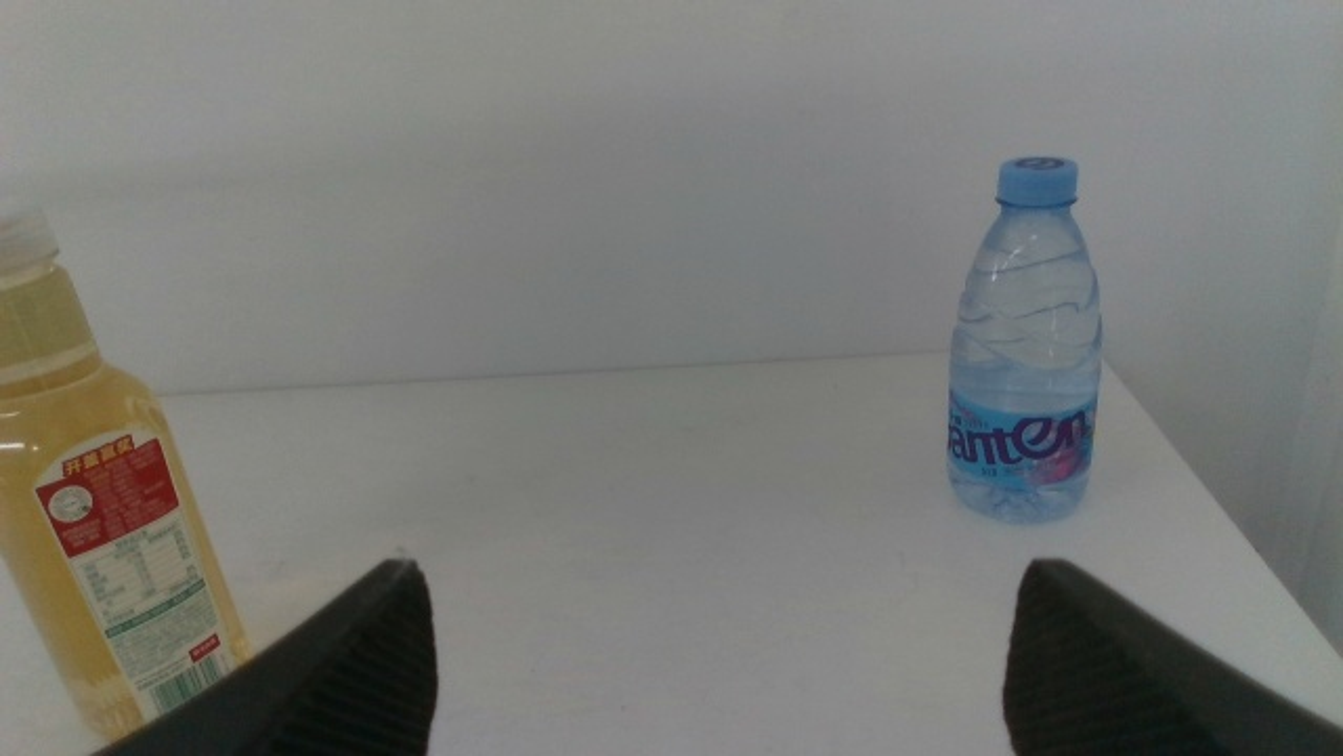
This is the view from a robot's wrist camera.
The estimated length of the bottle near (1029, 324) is 16.6 cm.
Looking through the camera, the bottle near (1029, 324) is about 41.4 cm away.
